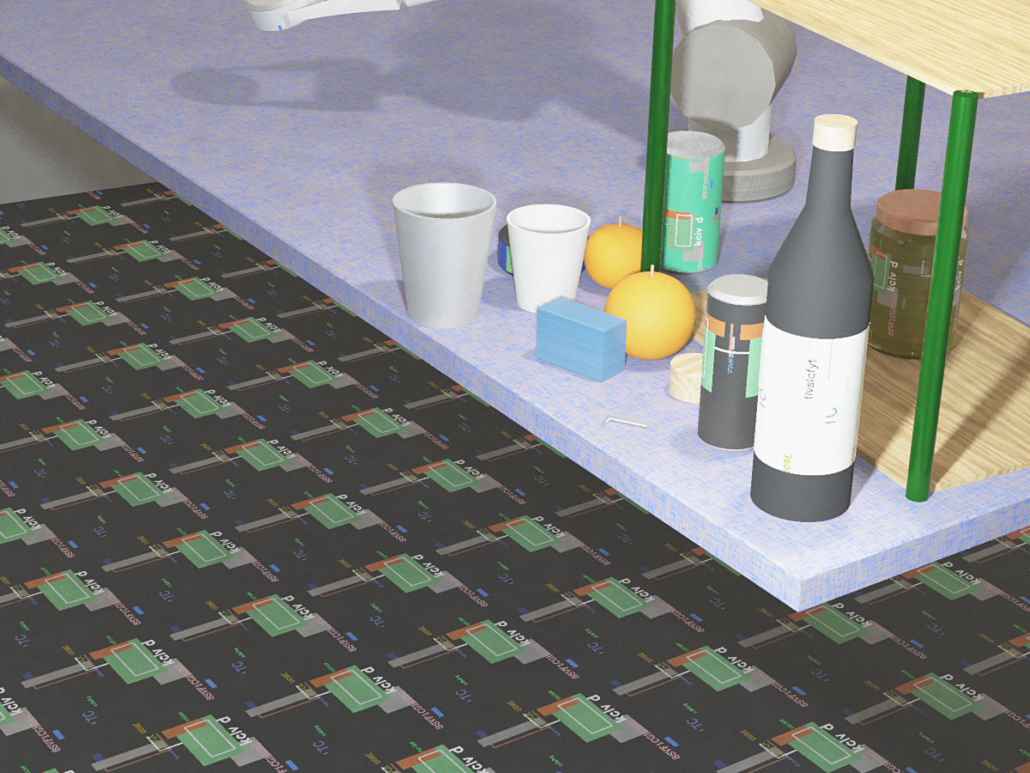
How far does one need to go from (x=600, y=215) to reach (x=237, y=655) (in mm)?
1031

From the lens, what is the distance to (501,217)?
2170 millimetres

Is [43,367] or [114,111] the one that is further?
[43,367]

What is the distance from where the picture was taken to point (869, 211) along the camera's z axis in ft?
7.260

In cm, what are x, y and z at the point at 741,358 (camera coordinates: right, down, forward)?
(17.5, -2.2, 168.6)

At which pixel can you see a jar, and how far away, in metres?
[906, 271], 1.841 metres

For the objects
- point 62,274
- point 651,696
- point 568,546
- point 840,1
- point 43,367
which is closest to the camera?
point 840,1

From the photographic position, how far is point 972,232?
2.169 meters

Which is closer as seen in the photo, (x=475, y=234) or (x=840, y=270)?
(x=840, y=270)

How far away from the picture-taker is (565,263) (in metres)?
1.935

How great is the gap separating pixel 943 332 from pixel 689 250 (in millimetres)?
470

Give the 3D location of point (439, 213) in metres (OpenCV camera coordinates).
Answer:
(-0.068, -0.155, 1.954)

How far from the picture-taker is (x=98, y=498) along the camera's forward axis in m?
3.318

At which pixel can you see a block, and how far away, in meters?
(581, 339), 1.833 meters

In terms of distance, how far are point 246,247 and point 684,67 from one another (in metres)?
2.164

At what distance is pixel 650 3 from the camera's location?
2.879 m

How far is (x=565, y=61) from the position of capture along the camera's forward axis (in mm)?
2642

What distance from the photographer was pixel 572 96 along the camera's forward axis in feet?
8.270

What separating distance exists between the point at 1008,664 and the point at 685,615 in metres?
0.446
